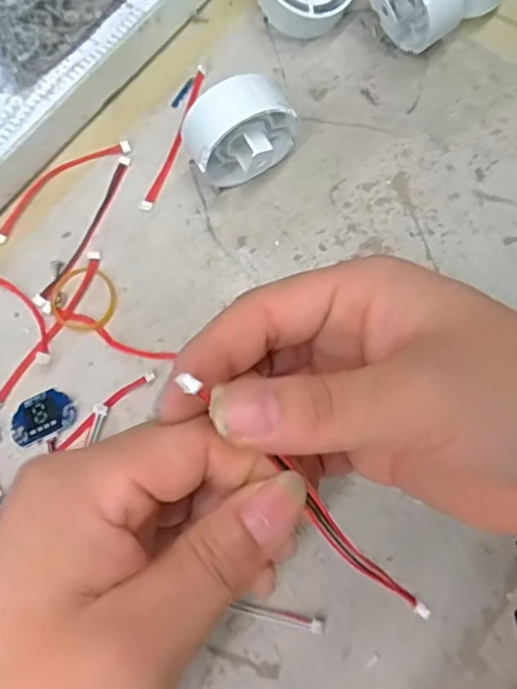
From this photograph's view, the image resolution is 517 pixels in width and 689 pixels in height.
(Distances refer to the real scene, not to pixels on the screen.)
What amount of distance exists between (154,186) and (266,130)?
0.220 ft

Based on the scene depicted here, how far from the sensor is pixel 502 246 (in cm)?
29.4

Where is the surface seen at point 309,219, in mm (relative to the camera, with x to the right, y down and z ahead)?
(27, -65, 312)

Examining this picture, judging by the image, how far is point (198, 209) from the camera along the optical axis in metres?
0.322

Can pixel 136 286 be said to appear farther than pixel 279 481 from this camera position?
Yes

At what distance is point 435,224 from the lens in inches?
11.92

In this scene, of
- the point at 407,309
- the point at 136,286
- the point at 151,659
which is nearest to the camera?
the point at 151,659

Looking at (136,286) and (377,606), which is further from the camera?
(136,286)

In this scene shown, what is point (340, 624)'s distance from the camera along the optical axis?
26.2 cm

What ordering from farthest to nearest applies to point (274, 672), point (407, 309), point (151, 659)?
point (274, 672) > point (407, 309) > point (151, 659)

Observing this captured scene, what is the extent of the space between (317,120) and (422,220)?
0.083 meters

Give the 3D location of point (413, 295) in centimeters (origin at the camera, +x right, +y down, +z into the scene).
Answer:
(4.0, -1.3, 15.5)

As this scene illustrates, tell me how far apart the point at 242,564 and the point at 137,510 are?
2.8cm

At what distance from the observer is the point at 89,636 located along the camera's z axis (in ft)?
0.421

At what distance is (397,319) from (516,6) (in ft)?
0.934

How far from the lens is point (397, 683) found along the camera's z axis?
252 mm

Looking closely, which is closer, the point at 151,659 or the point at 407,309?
the point at 151,659

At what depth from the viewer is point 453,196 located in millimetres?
306

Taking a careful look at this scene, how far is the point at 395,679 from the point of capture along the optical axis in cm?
25.3

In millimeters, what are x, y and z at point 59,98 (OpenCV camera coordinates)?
(-101, -127, 317)

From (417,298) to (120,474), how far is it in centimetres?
8.3

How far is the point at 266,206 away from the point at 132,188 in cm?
7.2

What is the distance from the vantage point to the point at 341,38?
13.41 inches
